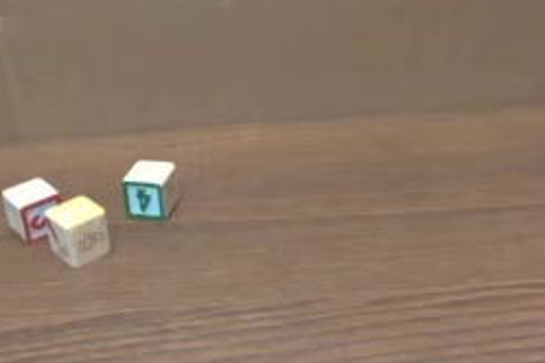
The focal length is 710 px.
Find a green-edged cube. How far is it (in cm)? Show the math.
Pixel: (152, 180)
Edges: (152, 162), (152, 219)
Span in the image = 219 - 162 = 57 px
Real span ≈ 4.0 cm
Depth = focal length * real span / span in the image = 710 * 4.0 / 57 = 49.8 cm
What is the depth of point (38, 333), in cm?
39.8
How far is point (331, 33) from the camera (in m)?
0.604
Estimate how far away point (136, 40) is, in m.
0.604
